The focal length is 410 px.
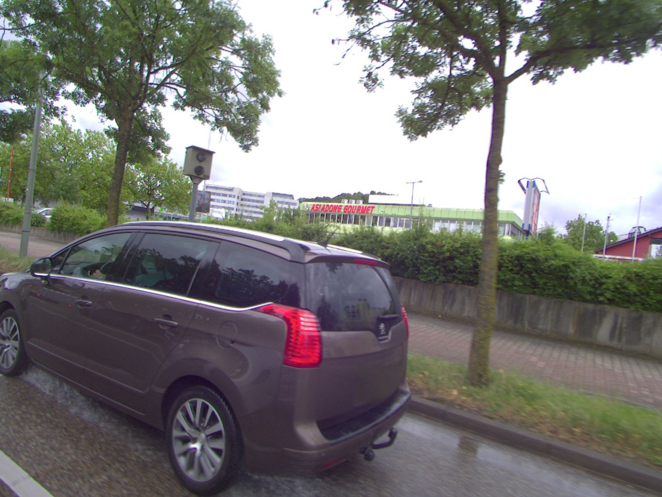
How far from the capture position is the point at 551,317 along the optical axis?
959 centimetres

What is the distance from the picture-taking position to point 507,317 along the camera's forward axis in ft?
33.1

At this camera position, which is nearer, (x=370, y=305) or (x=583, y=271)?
(x=370, y=305)

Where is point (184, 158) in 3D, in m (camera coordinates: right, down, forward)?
(-2.88, -1.70, 8.18)

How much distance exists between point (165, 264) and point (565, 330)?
9.39 meters

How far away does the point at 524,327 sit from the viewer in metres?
9.89

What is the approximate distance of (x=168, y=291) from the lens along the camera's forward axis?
128 inches

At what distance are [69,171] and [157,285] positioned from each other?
50.6 metres

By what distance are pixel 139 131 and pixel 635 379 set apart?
1283cm

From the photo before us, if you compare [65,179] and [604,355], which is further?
[65,179]

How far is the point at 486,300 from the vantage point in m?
4.91

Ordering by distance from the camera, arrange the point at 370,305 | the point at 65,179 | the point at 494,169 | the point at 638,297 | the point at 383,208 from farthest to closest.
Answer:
the point at 383,208, the point at 65,179, the point at 638,297, the point at 494,169, the point at 370,305

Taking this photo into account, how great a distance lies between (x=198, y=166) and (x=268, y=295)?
20.5 feet

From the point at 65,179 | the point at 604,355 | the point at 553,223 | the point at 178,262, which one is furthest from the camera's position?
the point at 65,179

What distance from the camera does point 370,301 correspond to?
2326 millimetres

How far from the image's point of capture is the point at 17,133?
1533 centimetres

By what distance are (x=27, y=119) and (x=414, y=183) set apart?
24578 millimetres

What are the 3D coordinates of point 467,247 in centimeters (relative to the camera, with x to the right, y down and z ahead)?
(365, -3, 1078)

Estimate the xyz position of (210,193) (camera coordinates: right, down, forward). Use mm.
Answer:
(-5038, -2198, 17279)

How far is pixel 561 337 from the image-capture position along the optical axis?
9.43m

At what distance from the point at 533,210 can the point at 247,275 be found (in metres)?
25.0

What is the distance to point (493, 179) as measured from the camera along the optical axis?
195 inches

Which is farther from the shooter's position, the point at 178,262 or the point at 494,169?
the point at 494,169
